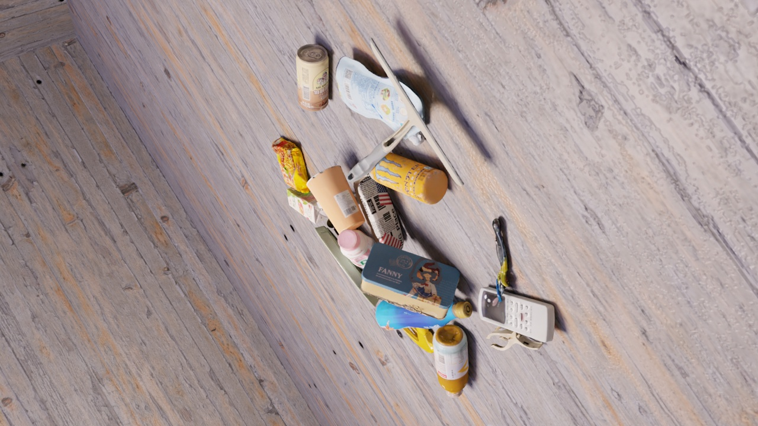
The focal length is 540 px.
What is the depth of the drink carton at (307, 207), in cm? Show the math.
Opposite edges: (287, 190), (327, 220)
Real size across the line of sight ~ 12.7 cm
Apparent size = sqrt((327 - 287)**2 + (220 - 190)**2) = 50 px
Distance = focal length * real size / apparent size = 540 * 12.7 / 50 = 137.2 cm
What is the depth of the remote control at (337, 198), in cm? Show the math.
Opposite edges: (318, 203), (353, 197)
Real size across the line of sight ~ 7.8 cm
Apparent size = sqrt((353 - 318)**2 + (203 - 197)**2) = 36 px
Distance = focal length * real size / apparent size = 540 * 7.8 / 36 = 117.0 cm
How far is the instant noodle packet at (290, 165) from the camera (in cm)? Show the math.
Opposite edges: (282, 136), (303, 193)
Real size across the line of sight ~ 14.9 cm
Apparent size = sqrt((303 - 282)**2 + (193 - 136)**2) = 61 px
Distance = focal length * real size / apparent size = 540 * 14.9 / 61 = 131.9 cm
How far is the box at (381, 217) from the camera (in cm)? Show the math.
Opposite edges: (367, 176), (398, 248)
Real size across the line of sight ~ 14.9 cm
Apparent size = sqrt((398 - 367)**2 + (248 - 176)**2) = 78 px
Distance = focal length * real size / apparent size = 540 * 14.9 / 78 = 103.2 cm
